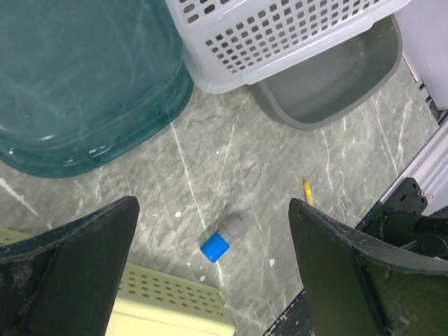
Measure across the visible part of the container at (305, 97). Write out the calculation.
Physical size ≈ 23.2 cm
Edge pixels: (267, 115), (401, 48)
Size in the image = √((401 - 267)² + (115 - 48)²) = 150 px
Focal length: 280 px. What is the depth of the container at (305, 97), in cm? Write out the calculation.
Depth = focal length × physical size / size in the image = 280 × 23.2 / 150 = 43.3 cm
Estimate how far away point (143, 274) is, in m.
0.32
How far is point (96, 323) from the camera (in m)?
0.10
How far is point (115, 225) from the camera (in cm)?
11.3
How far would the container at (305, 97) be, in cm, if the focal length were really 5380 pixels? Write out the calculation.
Depth = focal length × physical size / size in the image = 5380 × 23.2 / 150 = 832.1 cm
